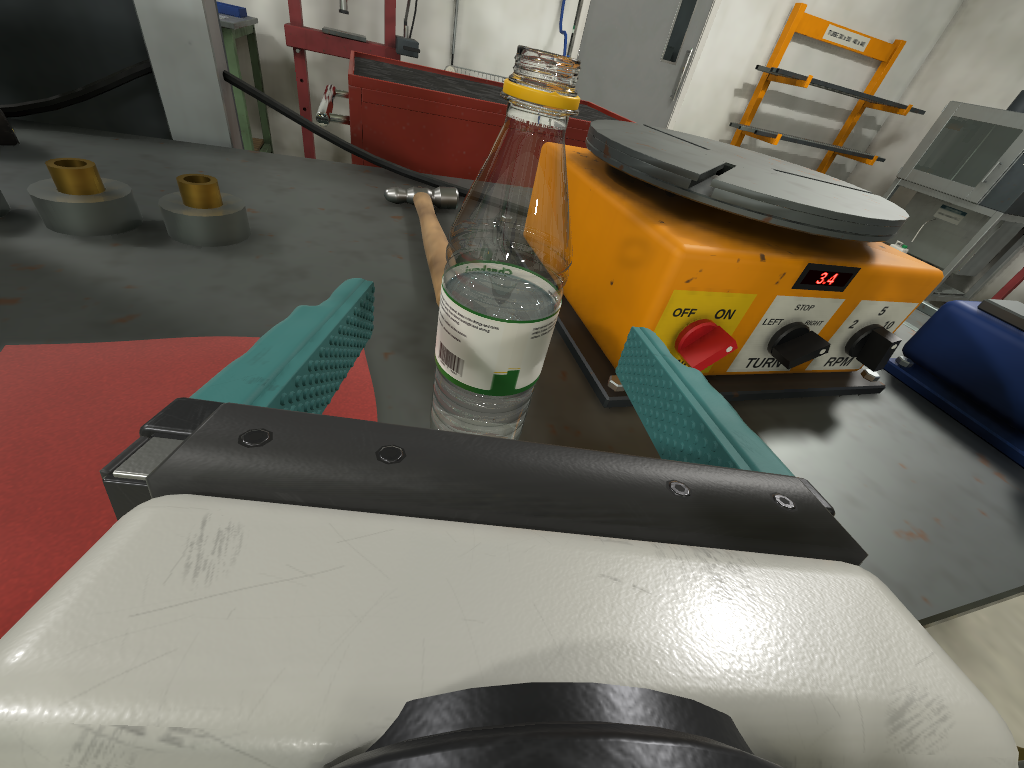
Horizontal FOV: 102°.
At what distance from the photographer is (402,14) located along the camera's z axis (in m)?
2.75

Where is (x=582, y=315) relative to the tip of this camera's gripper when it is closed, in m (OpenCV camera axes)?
(0.073, -0.043, 0.225)

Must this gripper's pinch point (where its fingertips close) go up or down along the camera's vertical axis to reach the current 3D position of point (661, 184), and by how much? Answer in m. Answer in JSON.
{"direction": "up", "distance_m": 0.132}

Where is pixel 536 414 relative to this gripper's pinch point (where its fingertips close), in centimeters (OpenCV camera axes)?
(2.3, 4.7, 13.6)

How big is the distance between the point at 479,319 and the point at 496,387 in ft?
0.14

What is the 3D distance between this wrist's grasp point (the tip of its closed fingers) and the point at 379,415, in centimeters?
14.4

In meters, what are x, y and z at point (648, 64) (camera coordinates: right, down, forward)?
(1.069, -2.503, 3.277)

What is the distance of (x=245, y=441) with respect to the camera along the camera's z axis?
2.52 inches

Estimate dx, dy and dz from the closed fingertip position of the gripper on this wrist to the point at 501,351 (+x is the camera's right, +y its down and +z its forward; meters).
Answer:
(-0.001, 0.007, 0.028)

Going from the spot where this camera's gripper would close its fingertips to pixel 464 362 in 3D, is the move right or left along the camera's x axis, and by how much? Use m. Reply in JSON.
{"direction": "left", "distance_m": 0.021}

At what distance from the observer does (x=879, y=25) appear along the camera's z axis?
358.0 cm

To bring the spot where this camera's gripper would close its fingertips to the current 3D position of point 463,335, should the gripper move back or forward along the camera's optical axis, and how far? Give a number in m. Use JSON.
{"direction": "forward", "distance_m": 0.027}

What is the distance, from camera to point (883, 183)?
13.863ft

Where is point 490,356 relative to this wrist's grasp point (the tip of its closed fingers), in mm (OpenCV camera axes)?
(-7, 10, 30)

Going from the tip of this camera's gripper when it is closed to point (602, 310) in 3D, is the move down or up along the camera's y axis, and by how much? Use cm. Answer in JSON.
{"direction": "up", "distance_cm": 4.2}

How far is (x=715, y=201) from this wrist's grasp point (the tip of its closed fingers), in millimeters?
229

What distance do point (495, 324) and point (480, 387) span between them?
41mm

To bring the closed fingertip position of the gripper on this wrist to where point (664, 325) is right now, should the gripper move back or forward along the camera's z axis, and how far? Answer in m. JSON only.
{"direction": "forward", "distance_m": 0.139}

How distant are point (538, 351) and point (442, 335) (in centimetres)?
5.2

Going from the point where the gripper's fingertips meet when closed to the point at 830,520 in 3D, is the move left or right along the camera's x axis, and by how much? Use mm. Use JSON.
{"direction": "right", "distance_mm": 61}
